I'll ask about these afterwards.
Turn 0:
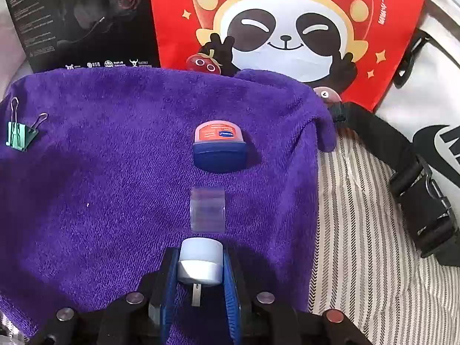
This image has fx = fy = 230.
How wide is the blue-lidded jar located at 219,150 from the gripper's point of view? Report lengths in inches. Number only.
1.4
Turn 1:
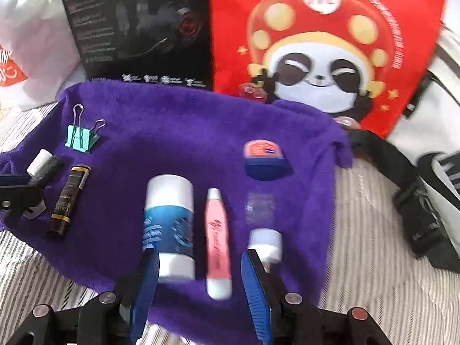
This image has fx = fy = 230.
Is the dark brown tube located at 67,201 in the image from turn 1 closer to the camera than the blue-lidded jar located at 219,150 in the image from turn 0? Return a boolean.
false
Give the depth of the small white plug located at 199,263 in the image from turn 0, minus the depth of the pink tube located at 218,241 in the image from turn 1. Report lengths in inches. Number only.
-2.4
